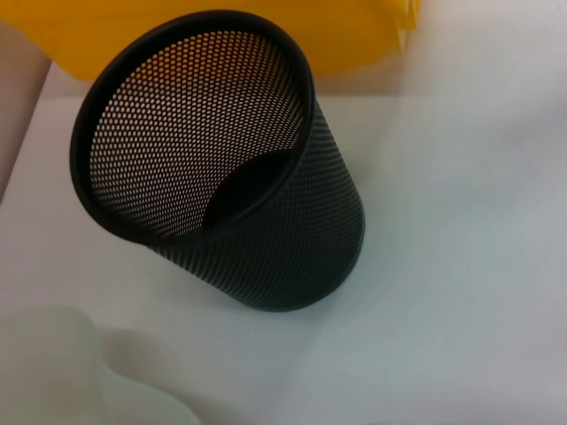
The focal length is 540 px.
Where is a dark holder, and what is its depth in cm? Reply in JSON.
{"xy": [207, 161], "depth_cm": 25.2}
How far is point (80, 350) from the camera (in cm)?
22.3
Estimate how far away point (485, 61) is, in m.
0.26
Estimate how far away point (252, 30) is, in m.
0.18
